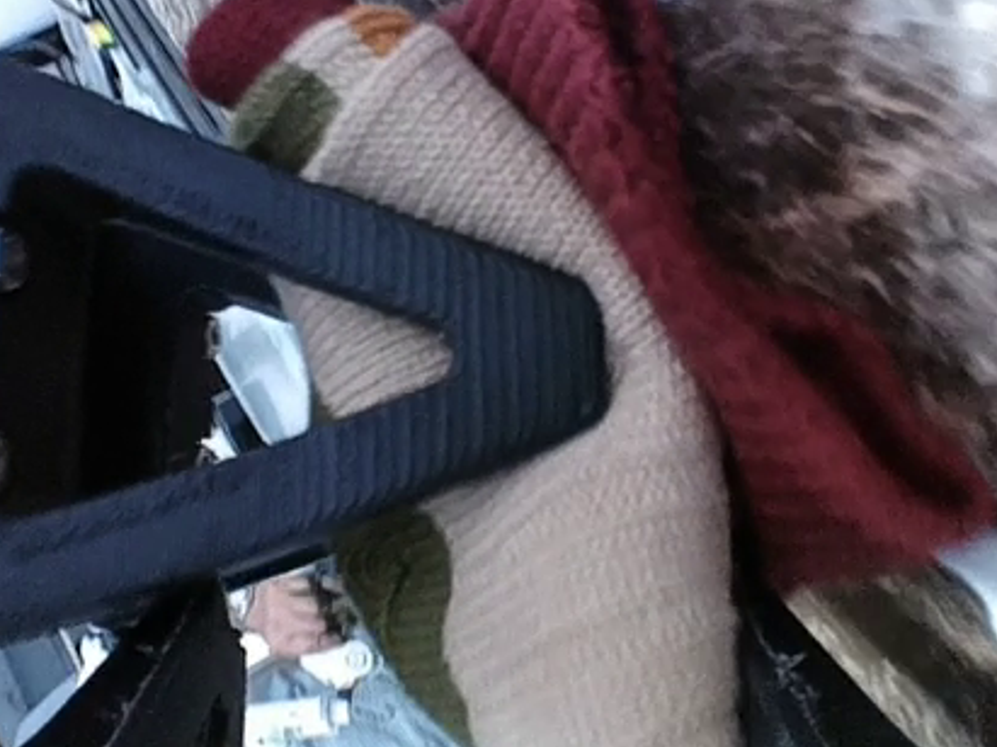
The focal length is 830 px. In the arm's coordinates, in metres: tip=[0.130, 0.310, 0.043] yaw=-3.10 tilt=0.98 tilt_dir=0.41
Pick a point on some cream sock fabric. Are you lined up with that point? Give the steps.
Cream sock fabric: pixel (593, 614)
Spot straight below the gripper: (479, 555)
Error right in the image ≈ 0.012 m
Error up in the image ≈ 0.008 m, after correcting for the viewing angle (in raw pixels, the point is below the landing spot)
Image right, in the arm's axes = (cos(yaw), sin(yaw)) = (cos(-3.10), sin(-3.10)) = (-0.999, -0.042)
Image up, in the arm's axes = (-sin(yaw), cos(yaw)) = (0.042, -0.999)
Move = error right * image right + error up * image up = 0.012 * (-0.999, -0.042) + 0.008 * (0.042, -0.999) = (-0.012, -0.008) m
Goal = tip + move = (0.130, 0.310) + (-0.012, -0.008) = (0.118, 0.302) m
Distance to move = sqrt((-0.012)^2 + (-0.008)^2) = 0.014 m
Lined up (within 0.02 m)? 0.014 < 0.02, so yes
